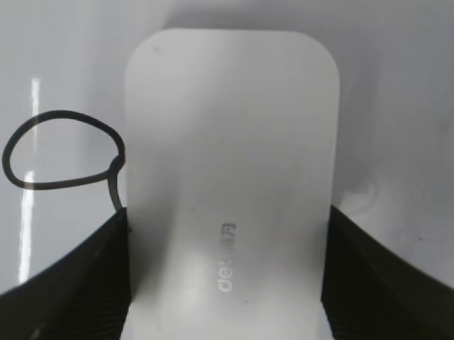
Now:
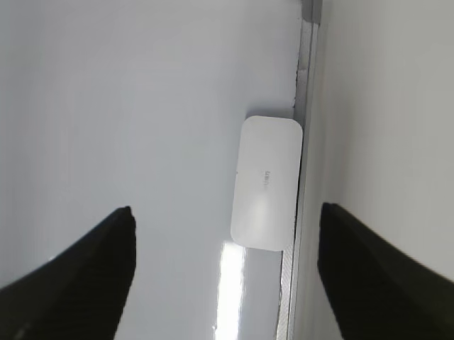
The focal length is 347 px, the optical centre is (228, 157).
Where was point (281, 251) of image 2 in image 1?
out of view
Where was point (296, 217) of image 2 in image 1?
out of view
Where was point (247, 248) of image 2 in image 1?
out of view
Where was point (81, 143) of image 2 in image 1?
out of view
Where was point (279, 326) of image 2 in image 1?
out of view
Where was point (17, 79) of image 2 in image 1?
out of view
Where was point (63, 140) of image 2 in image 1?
out of view
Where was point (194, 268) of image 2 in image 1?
out of view
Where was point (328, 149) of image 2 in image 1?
out of view
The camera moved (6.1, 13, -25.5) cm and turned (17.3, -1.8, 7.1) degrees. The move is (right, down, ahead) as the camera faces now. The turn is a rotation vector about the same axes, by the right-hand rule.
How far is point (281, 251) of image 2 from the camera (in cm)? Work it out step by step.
In image 1: out of view, so can't triangulate
Depth ≈ 36.9 cm
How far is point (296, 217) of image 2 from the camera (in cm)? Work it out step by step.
In image 1: out of view, so can't triangulate
Depth ≈ 37.4 cm
